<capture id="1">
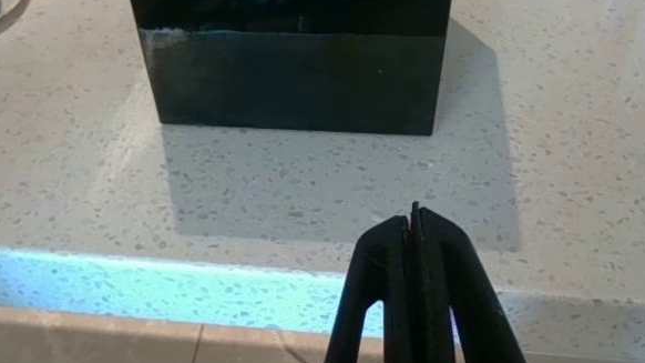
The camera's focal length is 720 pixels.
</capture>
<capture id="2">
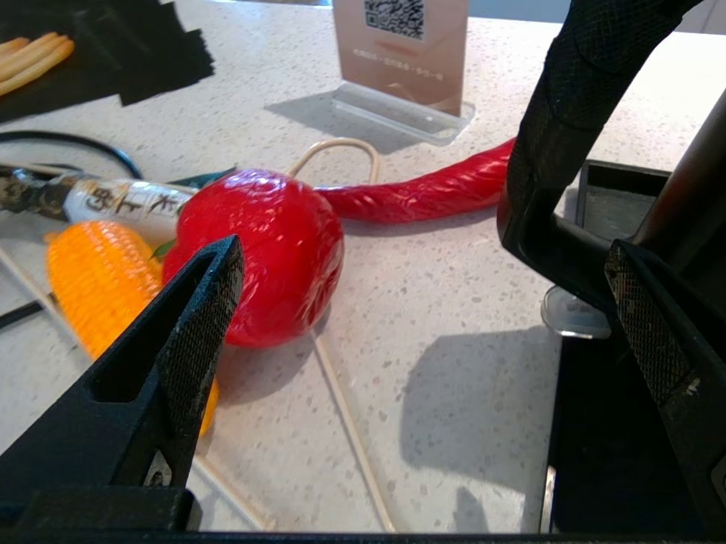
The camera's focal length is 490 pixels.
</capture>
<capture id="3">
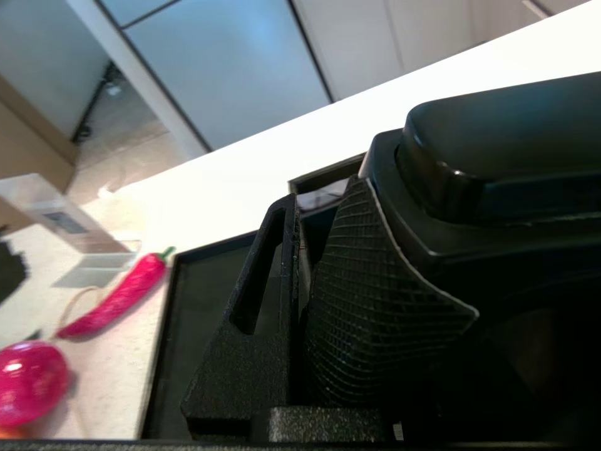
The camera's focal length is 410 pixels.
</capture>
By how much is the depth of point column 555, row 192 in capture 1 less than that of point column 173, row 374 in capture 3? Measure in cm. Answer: 10.2 centimeters
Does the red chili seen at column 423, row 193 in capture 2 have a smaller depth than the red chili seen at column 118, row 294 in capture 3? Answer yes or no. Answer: Yes
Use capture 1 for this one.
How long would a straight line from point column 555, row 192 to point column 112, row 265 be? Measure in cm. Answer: 18.2 centimeters
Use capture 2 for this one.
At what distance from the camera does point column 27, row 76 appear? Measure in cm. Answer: 42.4 centimeters
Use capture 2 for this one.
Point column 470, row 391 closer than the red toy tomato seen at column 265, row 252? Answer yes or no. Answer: No
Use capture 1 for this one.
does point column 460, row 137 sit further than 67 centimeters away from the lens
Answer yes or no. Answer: No
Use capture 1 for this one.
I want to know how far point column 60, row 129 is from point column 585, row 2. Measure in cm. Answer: 28.3 centimeters
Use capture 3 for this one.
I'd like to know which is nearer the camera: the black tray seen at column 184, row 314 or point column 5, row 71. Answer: The black tray seen at column 184, row 314
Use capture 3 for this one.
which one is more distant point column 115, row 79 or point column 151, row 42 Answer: Point column 115, row 79
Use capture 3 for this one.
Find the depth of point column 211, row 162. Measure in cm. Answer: 61.4 centimeters
